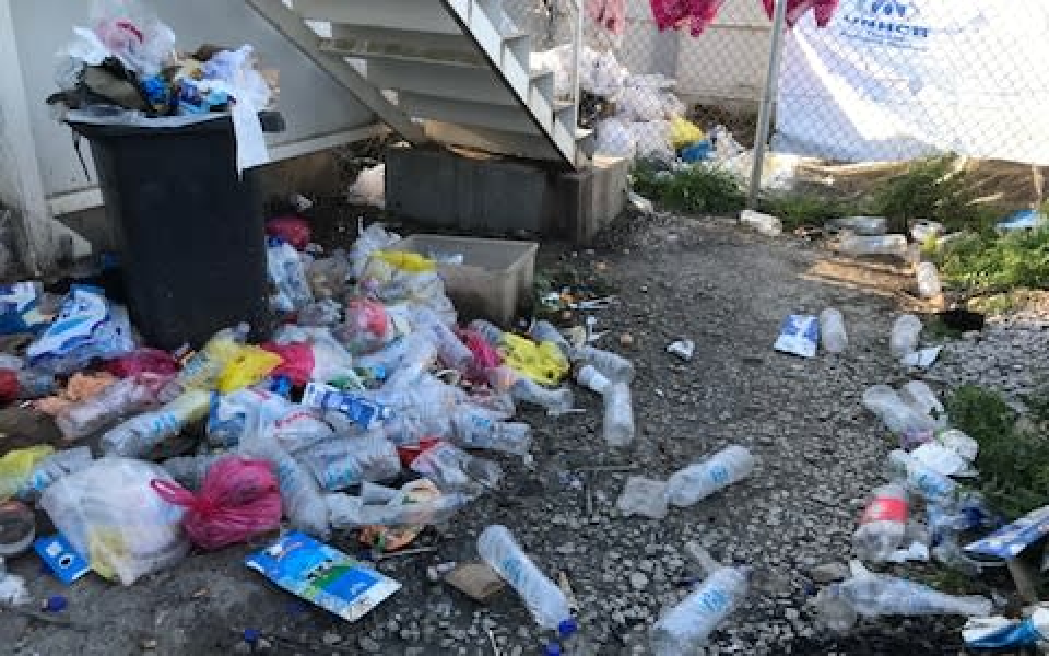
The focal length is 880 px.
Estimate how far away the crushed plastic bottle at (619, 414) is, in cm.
361.1
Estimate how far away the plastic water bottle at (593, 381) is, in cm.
389.6
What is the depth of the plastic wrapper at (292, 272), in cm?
435.5
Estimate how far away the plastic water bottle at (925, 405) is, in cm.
380.5
